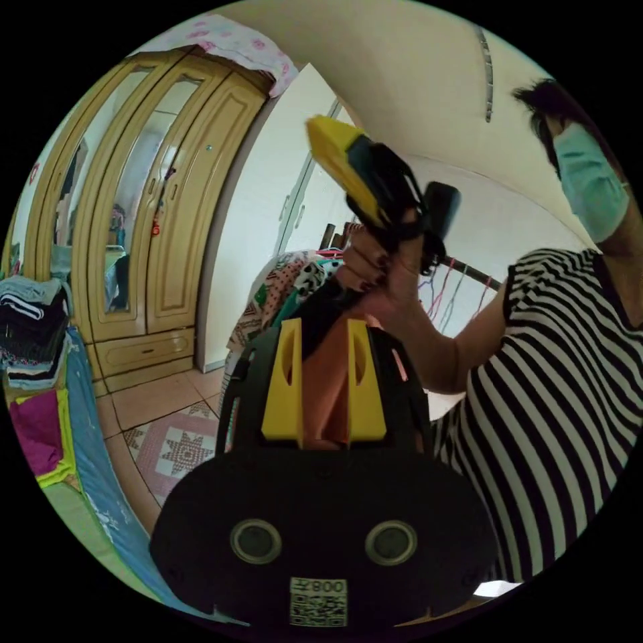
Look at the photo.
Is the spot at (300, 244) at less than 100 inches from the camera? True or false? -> True.
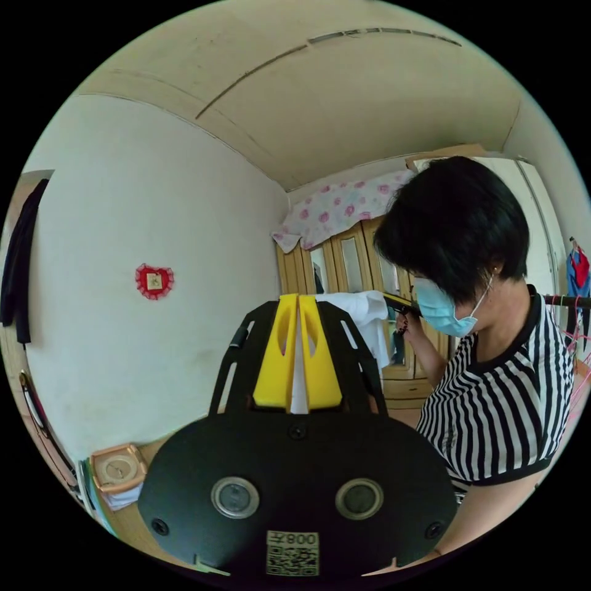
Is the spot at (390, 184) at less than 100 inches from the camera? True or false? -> True.
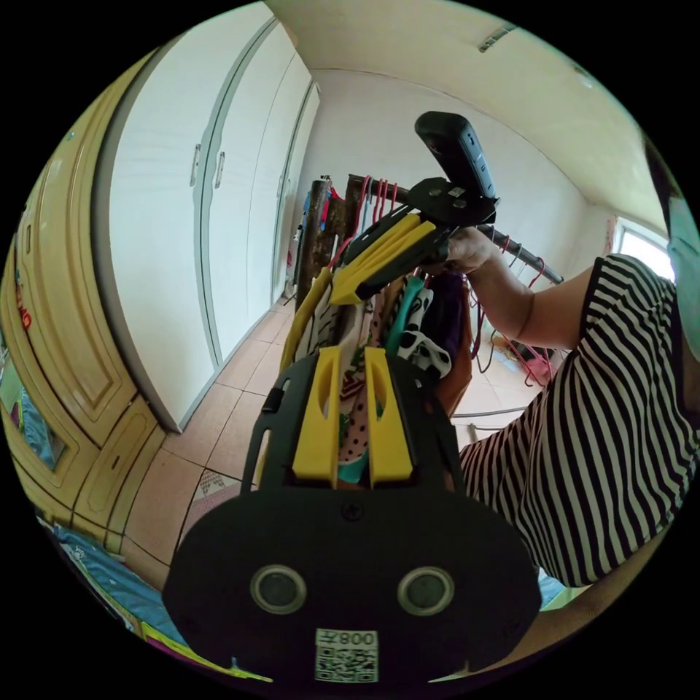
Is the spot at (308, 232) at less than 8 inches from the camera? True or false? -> False.
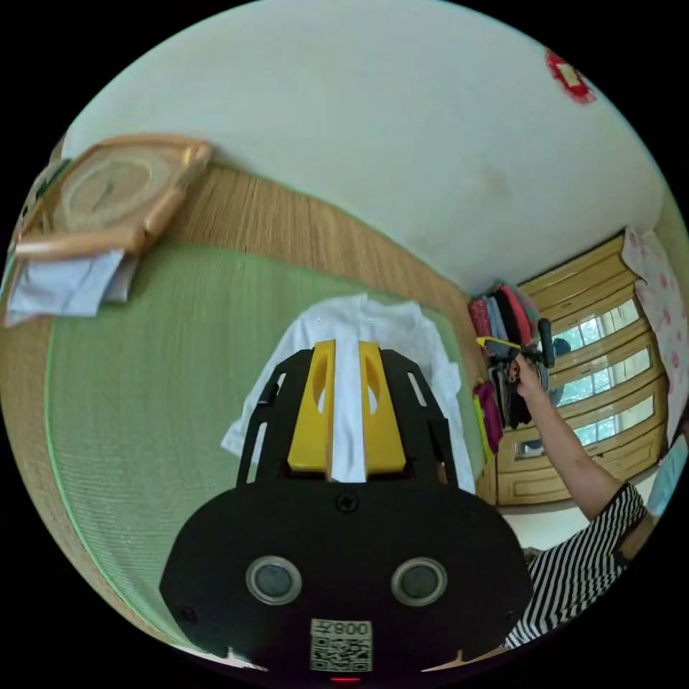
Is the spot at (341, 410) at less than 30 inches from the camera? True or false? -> True.
